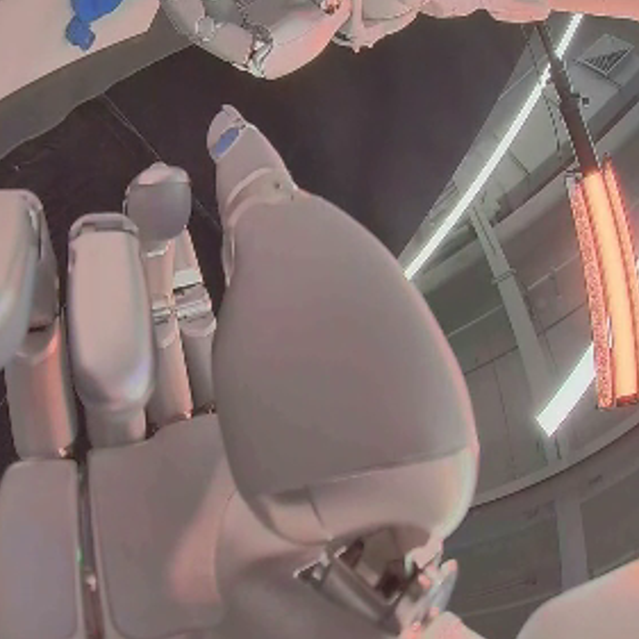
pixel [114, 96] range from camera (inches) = 26.4
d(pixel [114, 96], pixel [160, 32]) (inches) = 22.0
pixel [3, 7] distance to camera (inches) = 2.7
